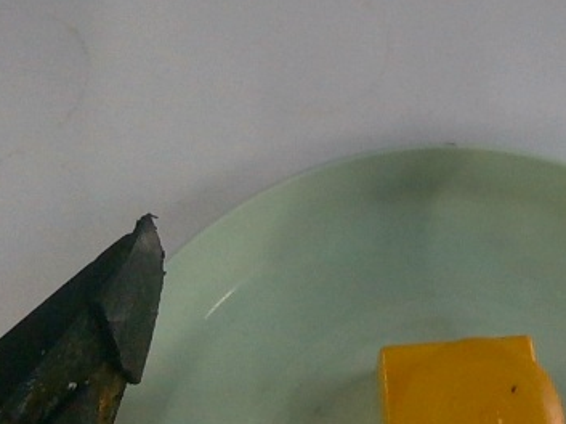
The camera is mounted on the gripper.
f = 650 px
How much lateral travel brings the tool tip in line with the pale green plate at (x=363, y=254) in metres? Left by 0.008 meters.
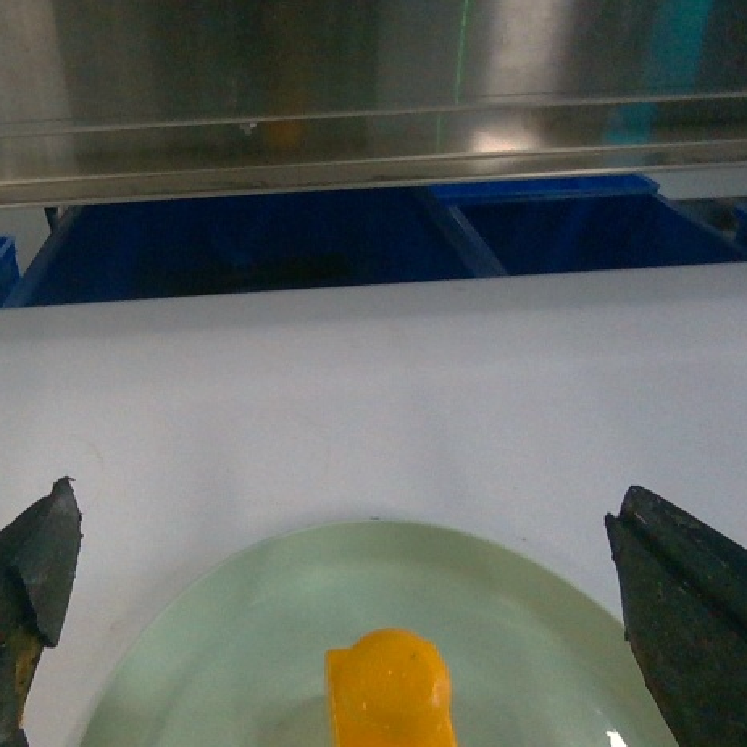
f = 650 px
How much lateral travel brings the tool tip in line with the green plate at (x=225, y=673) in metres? Left by 0.026 meters.
